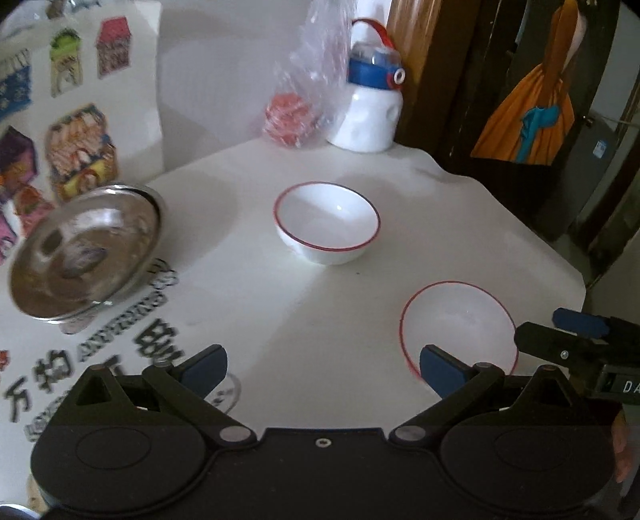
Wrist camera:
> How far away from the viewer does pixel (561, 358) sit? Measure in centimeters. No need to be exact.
13 cm from the camera.
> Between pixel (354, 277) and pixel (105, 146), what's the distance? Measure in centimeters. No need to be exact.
I get 29 cm.
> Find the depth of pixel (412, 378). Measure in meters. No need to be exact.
The camera is 0.20 m from pixel (412, 378).
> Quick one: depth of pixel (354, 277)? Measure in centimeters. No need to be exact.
I'd say 25 cm.
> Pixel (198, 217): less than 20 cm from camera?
no
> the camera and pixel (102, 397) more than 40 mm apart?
yes
